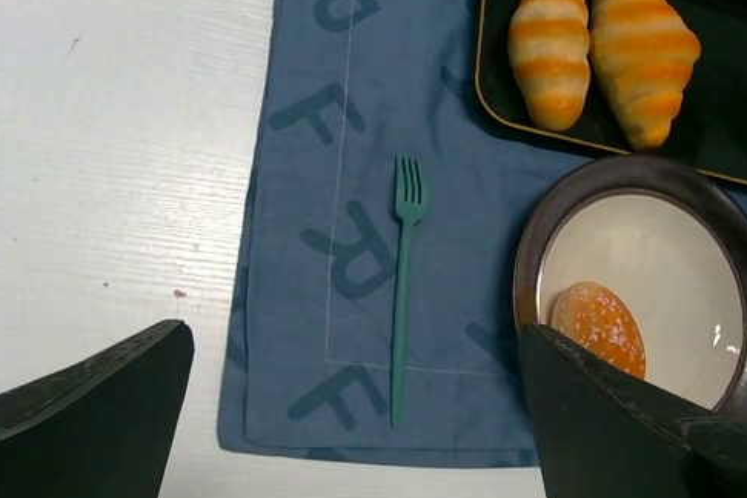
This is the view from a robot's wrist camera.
Question: How far from the tips of my gripper is the plate at (637, 225)? Answer in millimeters.
Answer: It's 355 mm.

Question: How far from the tips of my gripper is the bread at (643, 48)? Answer in millimeters.
Answer: It's 385 mm.

